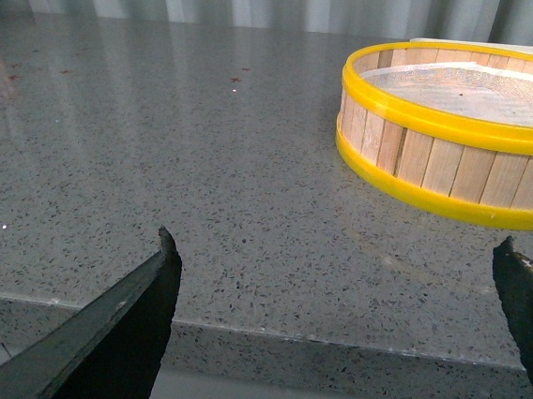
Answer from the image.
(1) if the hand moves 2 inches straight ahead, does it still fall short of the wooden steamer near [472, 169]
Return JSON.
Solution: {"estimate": true}
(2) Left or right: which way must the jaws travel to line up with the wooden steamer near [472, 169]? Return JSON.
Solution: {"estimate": "right"}
